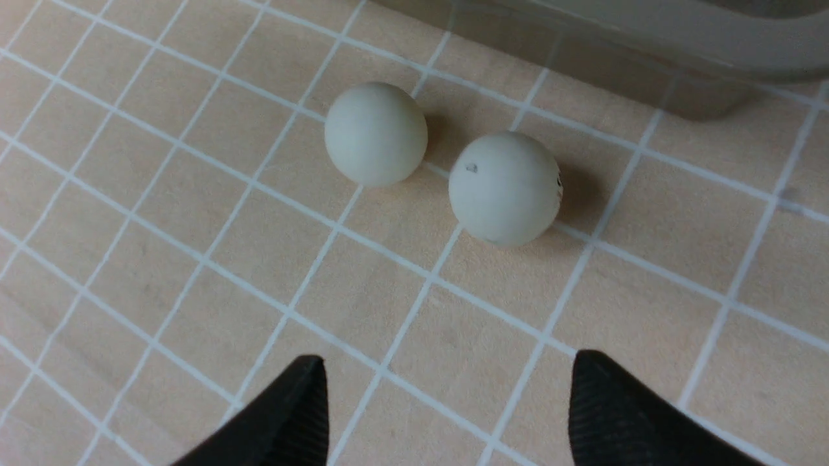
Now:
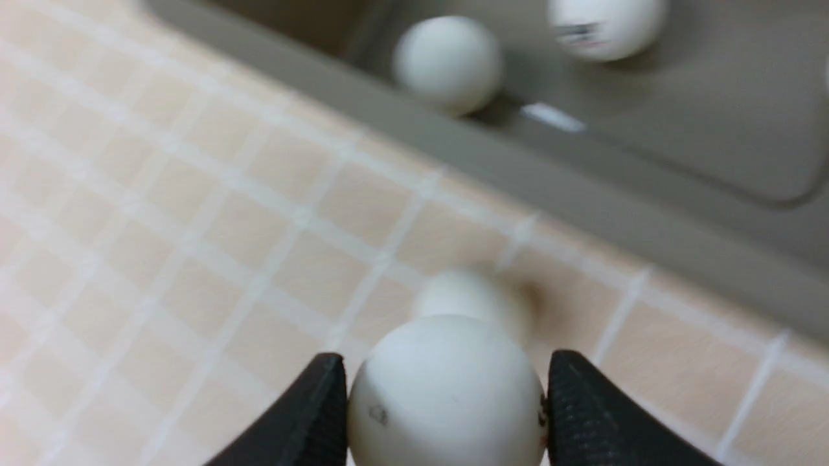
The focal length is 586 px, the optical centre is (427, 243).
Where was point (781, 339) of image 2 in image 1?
[647, 134]
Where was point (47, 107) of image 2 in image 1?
out of view
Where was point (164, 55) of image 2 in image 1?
out of view
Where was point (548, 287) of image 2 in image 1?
[450, 114]
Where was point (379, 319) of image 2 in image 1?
[298, 159]
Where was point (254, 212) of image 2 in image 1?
[174, 76]
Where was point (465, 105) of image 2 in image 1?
out of view
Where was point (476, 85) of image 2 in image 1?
out of view
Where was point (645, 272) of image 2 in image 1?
[534, 92]
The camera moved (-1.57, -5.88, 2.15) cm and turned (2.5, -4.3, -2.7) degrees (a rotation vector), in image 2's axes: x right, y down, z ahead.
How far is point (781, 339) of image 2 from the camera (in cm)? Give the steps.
In image 1: (647, 134)
Lens distortion: small
With the camera's turn undone = (647, 134) rotated by (-2.5, 4.3, 2.7) degrees = (701, 169)
Disparity in y = 169 - 339 = -170 px
Pixels from centre = 169 - 243 = -74 px
Depth = (focal length * move down - pixels from centre * move ahead) / disparity = (586 * (-5.88) - (-74) * 2.15) / (-170) = (-3445.68 - (-159.1)) / (-170) = -3286.58 / (-170) = 19.3 cm
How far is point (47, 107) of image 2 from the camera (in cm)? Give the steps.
In image 1: out of view, so can't triangulate
Depth by eye ~ 34.0 cm
